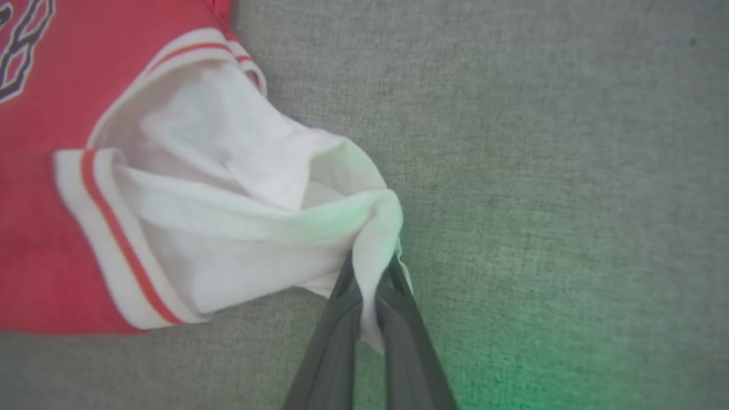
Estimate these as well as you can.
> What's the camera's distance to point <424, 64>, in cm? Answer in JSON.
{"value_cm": 12.3}
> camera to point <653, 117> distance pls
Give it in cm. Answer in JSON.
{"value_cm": 11.1}
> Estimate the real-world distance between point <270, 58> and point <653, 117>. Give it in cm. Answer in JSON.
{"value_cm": 17.0}
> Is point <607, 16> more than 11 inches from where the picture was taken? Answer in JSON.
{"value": false}
